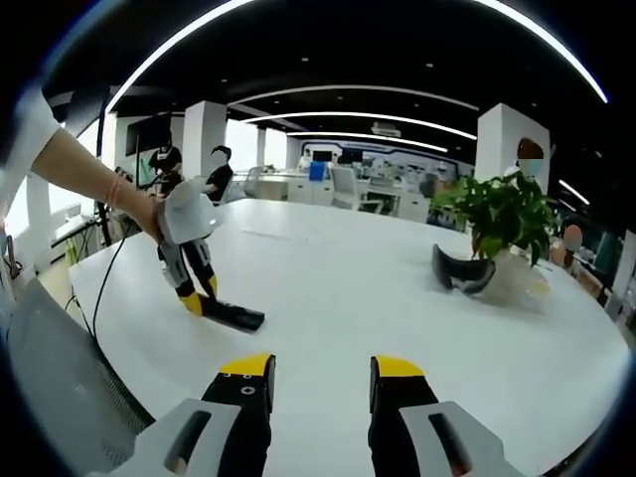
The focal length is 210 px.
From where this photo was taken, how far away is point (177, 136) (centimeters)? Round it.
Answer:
Around 308 cm.
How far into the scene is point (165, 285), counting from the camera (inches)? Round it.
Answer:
Around 14 in.
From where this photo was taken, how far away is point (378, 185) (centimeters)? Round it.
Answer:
Around 296 cm.
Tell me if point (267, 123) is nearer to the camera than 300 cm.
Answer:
Nope.
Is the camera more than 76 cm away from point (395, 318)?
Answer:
Nope.
